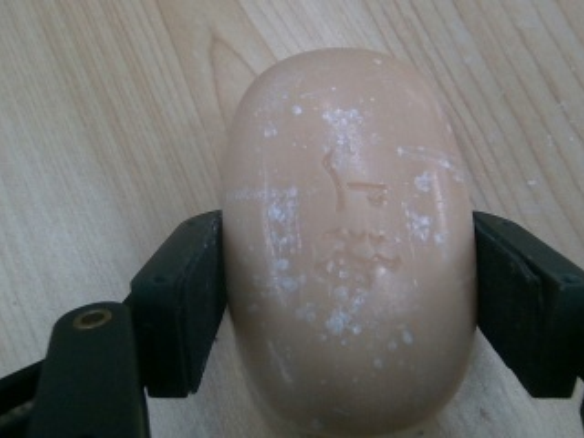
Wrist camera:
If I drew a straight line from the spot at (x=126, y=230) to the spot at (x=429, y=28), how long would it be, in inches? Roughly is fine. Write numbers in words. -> Four inches
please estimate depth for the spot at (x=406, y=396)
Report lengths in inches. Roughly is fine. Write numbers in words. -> Three inches
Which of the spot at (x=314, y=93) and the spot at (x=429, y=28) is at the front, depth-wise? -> The spot at (x=314, y=93)
